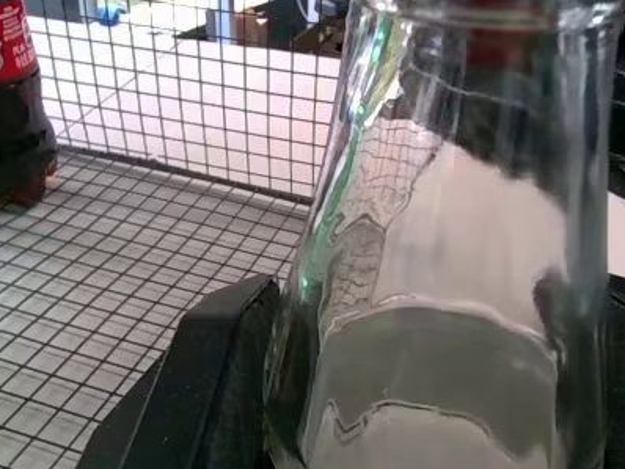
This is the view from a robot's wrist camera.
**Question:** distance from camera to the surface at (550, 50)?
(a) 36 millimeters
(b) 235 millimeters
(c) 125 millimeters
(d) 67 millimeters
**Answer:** (d)

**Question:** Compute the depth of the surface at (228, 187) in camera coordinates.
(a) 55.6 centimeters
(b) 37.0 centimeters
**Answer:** (b)

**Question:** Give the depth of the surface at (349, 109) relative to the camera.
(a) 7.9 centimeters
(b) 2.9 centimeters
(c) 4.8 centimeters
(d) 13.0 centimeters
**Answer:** (a)

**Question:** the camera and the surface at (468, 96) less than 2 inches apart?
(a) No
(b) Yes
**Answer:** (a)

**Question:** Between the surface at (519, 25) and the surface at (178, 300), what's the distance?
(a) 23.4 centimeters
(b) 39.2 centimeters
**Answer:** (a)

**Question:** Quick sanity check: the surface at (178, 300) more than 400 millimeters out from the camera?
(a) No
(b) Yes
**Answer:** (a)

